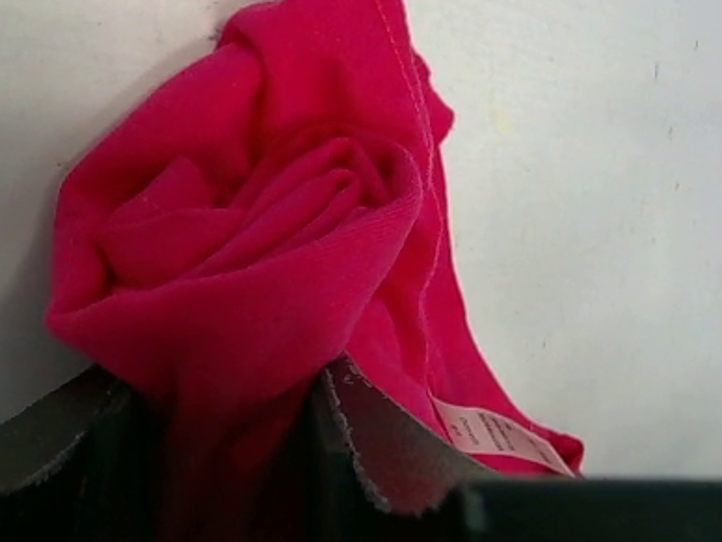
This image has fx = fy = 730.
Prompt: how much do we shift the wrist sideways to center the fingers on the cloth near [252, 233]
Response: Looks like 0.3 centimetres to the right.

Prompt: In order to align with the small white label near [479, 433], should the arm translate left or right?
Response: Hmm, right.

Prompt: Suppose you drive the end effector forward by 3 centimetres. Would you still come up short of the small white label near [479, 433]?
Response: No.

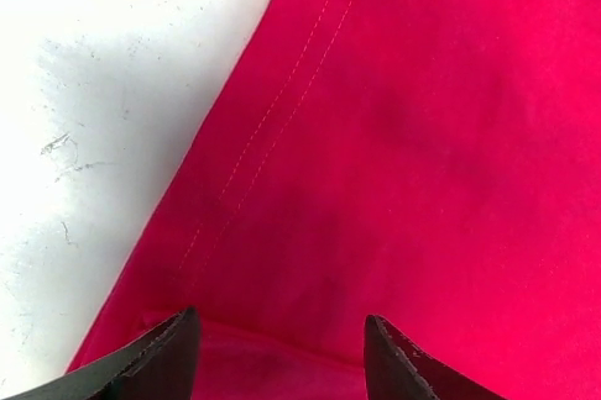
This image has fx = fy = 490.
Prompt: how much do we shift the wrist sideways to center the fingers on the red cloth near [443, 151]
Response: Looks like 5.5 centimetres to the right.

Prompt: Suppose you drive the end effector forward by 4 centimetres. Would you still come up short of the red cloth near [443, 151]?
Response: Yes.

